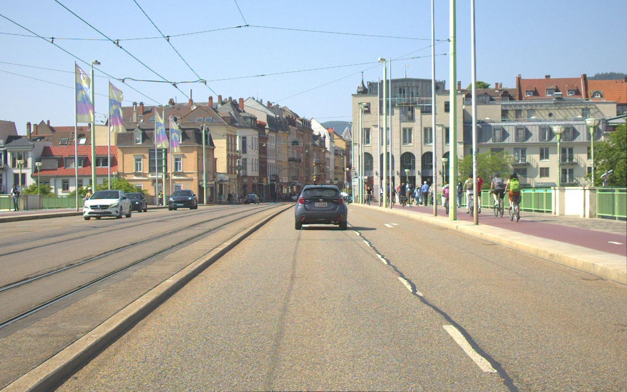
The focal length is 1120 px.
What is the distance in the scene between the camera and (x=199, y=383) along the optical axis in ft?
27.3

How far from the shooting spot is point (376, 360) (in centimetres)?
946

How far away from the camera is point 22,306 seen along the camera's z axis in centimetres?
1272

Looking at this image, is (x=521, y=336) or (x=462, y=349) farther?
(x=521, y=336)

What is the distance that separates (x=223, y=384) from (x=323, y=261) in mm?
12863

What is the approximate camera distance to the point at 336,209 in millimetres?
35981

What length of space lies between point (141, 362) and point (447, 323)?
3.92 m

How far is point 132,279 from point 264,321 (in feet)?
15.3

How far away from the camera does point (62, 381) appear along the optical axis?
811cm

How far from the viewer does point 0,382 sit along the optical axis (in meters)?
7.96

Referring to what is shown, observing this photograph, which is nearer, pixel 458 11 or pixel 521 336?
pixel 521 336

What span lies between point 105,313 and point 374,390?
15.5ft

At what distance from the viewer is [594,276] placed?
18.2 m

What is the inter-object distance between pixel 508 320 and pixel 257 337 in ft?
10.4

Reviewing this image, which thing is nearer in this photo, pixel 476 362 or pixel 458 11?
pixel 476 362

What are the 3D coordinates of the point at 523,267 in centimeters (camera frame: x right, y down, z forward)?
(378, 134, 1994)

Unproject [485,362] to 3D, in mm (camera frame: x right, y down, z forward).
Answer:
(1466, 1429, 9448)

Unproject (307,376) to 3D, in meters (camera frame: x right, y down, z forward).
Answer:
(-0.03, 1.41, 8.63)

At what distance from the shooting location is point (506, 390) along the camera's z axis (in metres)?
8.17

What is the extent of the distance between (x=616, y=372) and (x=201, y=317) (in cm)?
484

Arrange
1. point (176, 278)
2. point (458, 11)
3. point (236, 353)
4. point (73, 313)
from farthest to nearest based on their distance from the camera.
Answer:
point (458, 11) → point (176, 278) → point (73, 313) → point (236, 353)

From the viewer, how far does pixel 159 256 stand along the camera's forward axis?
21.5 metres

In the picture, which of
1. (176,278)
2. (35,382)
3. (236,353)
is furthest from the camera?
(176,278)
